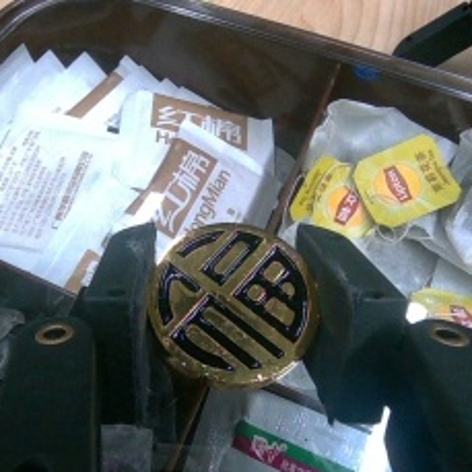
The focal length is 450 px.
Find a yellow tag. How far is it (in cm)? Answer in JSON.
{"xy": [402, 180], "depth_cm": 16.3}
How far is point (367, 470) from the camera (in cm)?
10.5
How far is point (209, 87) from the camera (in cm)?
20.9
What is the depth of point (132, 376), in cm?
7.6
